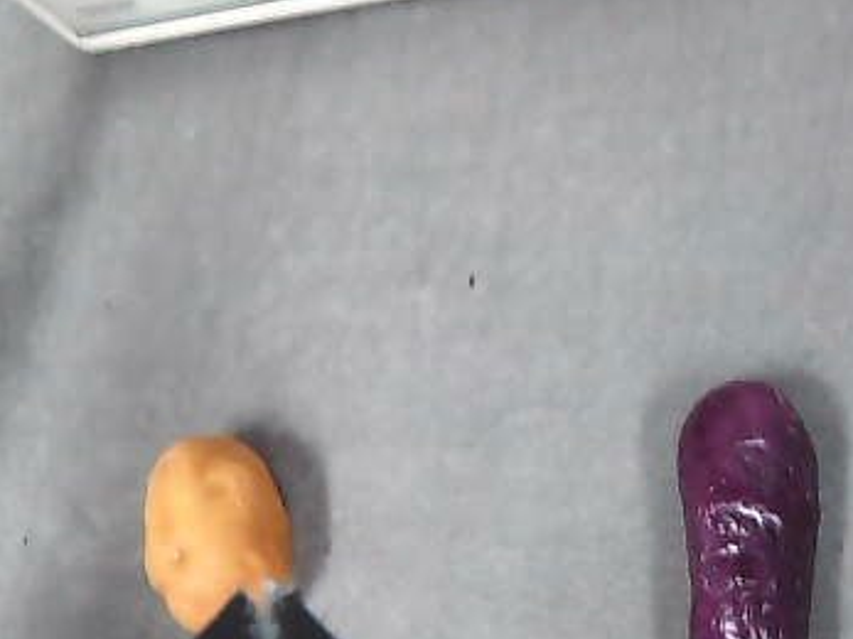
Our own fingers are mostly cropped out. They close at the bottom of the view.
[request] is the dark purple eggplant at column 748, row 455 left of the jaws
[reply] No
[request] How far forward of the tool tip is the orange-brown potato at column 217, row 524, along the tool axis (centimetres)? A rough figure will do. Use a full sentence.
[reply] Along where the gripper points, the separation between its tips and the orange-brown potato at column 217, row 524 is 30 centimetres.
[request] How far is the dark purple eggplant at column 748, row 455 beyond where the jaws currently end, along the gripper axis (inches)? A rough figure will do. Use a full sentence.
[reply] The forward offset of the dark purple eggplant at column 748, row 455 from the gripper's fingertips along the approach axis is 9 inches.
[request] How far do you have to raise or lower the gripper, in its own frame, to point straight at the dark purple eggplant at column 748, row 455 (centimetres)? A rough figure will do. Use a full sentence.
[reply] The gripper's vertical error to the dark purple eggplant at column 748, row 455, expressed in its own frame, is 8 centimetres down.
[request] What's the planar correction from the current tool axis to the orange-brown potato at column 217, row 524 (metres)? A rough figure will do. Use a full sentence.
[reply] To center the orange-brown potato at column 217, row 524 on the tool axis, the gripper moves 0.02 metres to the left and 0.14 metres down.
